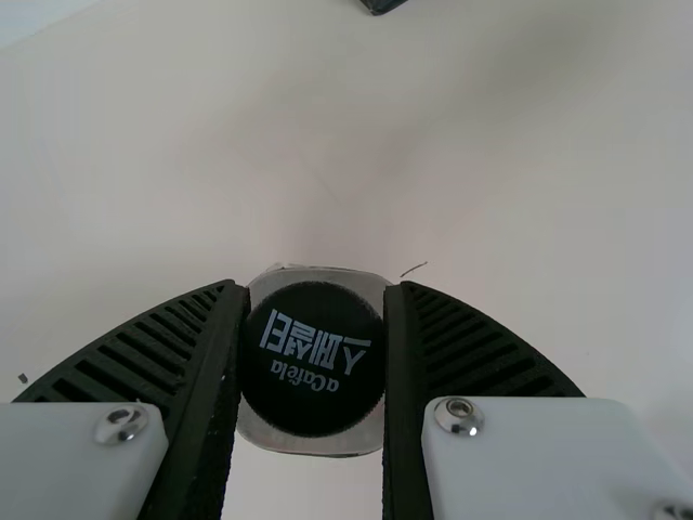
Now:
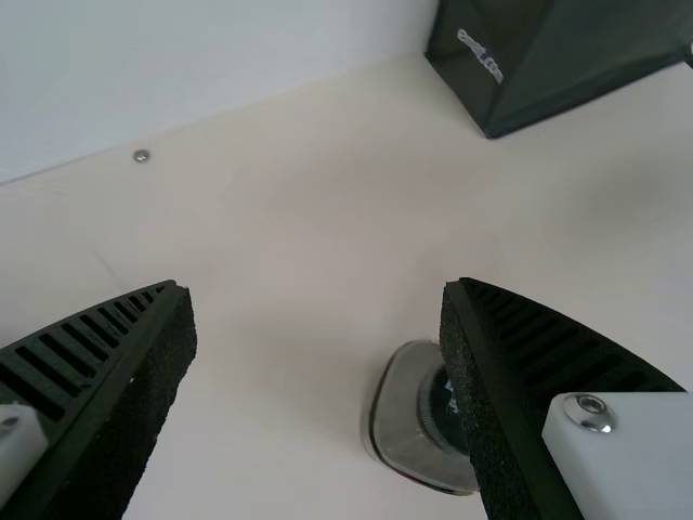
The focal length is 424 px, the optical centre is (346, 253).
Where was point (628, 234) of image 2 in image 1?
[545, 102]
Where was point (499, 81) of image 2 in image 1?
out of view
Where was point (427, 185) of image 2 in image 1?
[307, 85]
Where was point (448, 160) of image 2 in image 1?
[329, 50]
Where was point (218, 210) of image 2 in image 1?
[50, 162]
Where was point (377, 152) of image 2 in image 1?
[240, 53]
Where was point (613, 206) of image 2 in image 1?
[526, 72]
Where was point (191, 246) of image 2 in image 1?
[23, 213]
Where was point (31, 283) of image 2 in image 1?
out of view
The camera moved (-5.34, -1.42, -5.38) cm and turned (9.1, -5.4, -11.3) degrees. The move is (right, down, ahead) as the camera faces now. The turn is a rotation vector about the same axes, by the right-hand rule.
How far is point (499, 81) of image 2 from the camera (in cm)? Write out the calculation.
Match in image 1: out of view, so can't triangulate
Depth ≈ 38.2 cm
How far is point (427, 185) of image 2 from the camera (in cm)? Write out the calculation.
Match in image 1: (307, 85)
Lens distortion: small
Without the rotation = (307, 85) rotated by (-9.1, 5.4, 11.3) degrees = (373, 158)
Parallax in x = 373 − 427 = -54 px
Pixels from centre = 373 − 346 = 27 px
Depth = (focal length × move right − pixels from centre × move ahead) / parallax = (424 × (-5.34) − 27 × (-5.38)) / (-54) = (-2264.16 − (-145.26)) / (-54) = -2118.9 / (-54) = 39.2 cm
